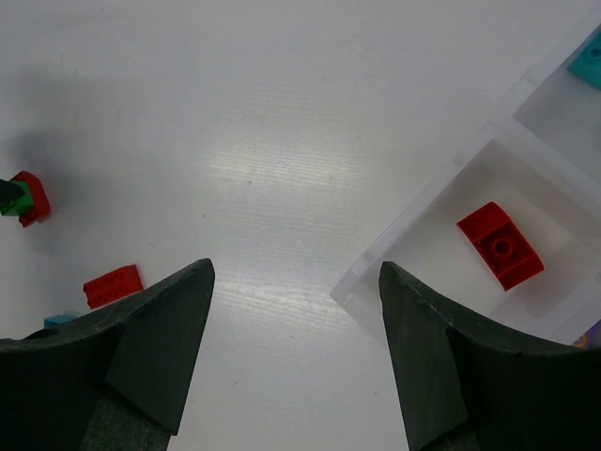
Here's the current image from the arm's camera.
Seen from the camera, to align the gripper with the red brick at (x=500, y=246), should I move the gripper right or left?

right

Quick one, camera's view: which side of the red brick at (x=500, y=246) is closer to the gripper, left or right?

left

